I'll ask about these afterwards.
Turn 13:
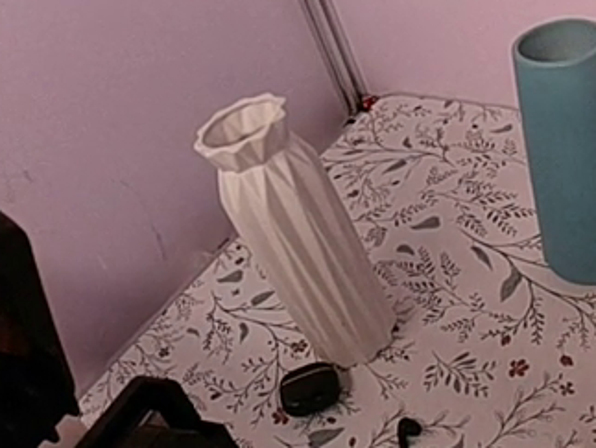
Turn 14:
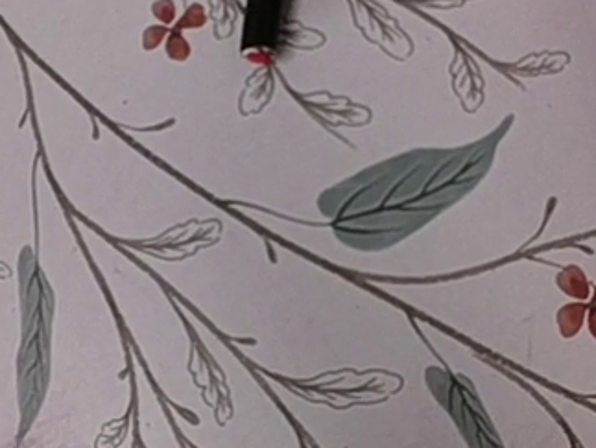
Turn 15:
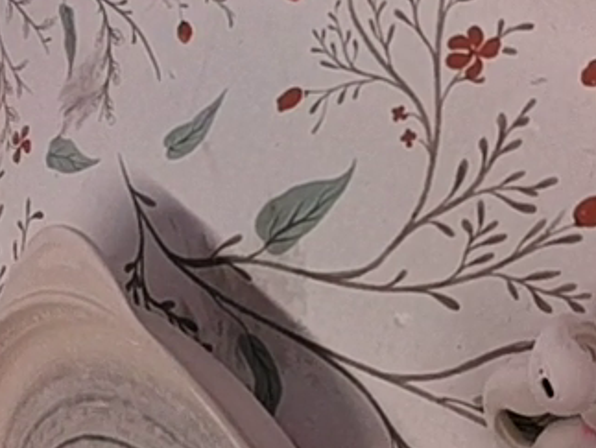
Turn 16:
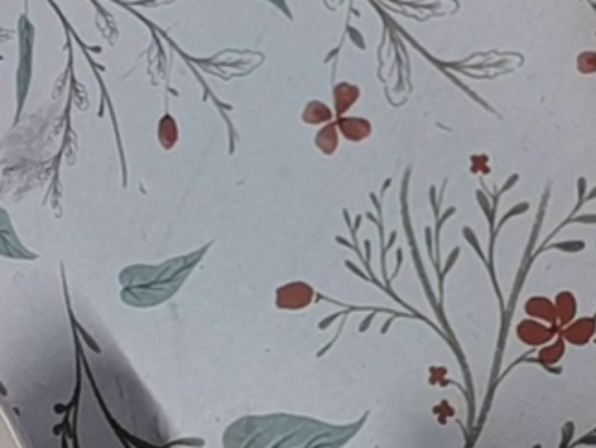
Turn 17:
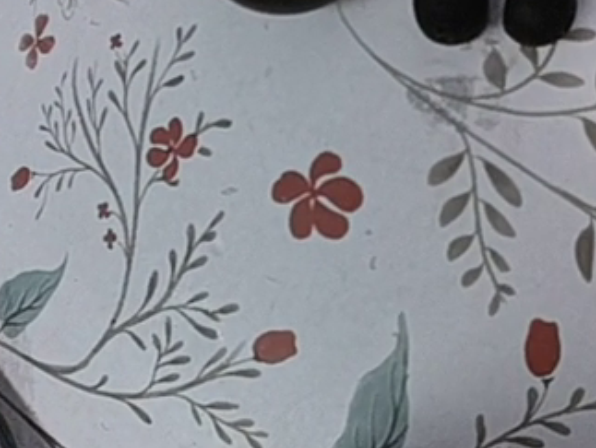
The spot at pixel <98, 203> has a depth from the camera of 14 cm.
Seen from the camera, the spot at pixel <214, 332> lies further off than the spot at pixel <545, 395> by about 3 cm.
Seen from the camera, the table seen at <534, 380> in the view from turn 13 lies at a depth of 46 cm.
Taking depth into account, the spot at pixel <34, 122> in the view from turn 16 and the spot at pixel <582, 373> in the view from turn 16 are 15 cm apart.
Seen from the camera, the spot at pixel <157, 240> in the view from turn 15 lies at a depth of 18 cm.
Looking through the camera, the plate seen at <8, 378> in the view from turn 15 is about 20 cm away.
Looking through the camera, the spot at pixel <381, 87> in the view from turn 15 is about 15 cm away.
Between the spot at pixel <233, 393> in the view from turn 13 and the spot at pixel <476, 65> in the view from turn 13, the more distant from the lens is the spot at pixel <476, 65> in the view from turn 13.
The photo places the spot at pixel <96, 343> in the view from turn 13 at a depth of 74 cm.
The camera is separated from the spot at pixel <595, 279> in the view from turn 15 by 12 cm.
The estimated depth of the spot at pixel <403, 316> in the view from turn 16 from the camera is 11 cm.
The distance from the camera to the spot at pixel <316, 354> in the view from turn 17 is 11 cm.
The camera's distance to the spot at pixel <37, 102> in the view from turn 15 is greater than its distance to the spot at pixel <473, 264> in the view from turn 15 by 10 cm.
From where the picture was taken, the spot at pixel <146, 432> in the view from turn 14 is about 10 cm away.
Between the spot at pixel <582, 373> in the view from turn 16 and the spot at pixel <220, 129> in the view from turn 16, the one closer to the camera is the spot at pixel <582, 373> in the view from turn 16.
